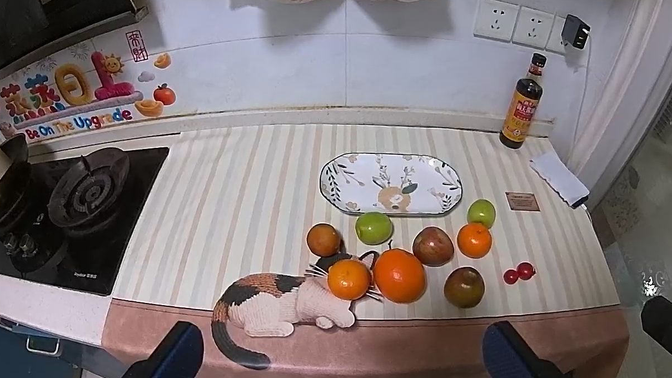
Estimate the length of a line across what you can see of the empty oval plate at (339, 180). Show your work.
Real size ≈ 27.9 cm
Edges: (319, 183), (462, 186)
Size in pixels = √((462 − 319)² + (186 − 183)²) = 143 px
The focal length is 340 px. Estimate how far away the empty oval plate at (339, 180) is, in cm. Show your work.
Distance = focal length × real size ÷ size in pixels = 340 × 27.9 ÷ 143 = 66.3 cm
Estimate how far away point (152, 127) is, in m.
0.76
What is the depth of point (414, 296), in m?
0.50
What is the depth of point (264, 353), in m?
0.47
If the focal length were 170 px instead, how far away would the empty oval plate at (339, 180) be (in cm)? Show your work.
Distance = focal length × real size ÷ size in pixels = 170 × 27.9 ÷ 143 = 33.2 cm
